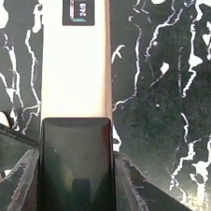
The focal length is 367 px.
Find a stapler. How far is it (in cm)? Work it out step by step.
Pixel: (77, 28)
Edges: (41, 122), (111, 122)
Size in the image = 111 - 41 = 70 px
Physical size ≈ 2.6 cm
Distance = focal length × physical size / size in the image = 367 × 2.6 / 70 = 13.6 cm
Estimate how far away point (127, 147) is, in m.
0.270
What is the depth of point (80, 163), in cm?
13.1
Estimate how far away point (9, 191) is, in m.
0.101
